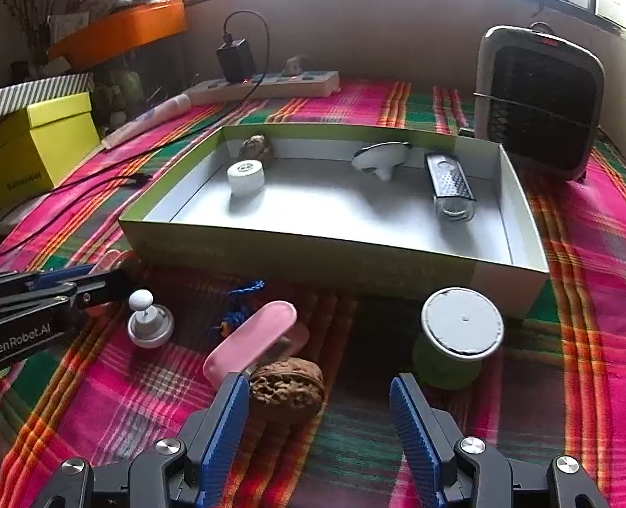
Where in the image do you see the small grater, and how far from the camera (in cm)? -> (450, 186), 20 centimeters
Determine the distance from the pink case located at (252, 339) to the spot at (435, 121). Roughly is fine. Use a full sentence. -> Measured point to point, the pink case located at (252, 339) and the spot at (435, 121) are 34 centimeters apart.
Locate a walnut with one point. -> (285, 388)
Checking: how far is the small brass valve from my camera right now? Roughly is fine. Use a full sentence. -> I'd need a view that shows the small brass valve, and this one doesn't.
Is it more than 100 centimeters from the camera to the spot at (252, 78)? Write 1 for yes and 0 for no. -> 0
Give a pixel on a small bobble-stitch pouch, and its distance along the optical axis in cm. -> I don't see any small bobble-stitch pouch in this image.
Point to the heater, then give the depth in cm. -> (538, 98), 21 centimeters
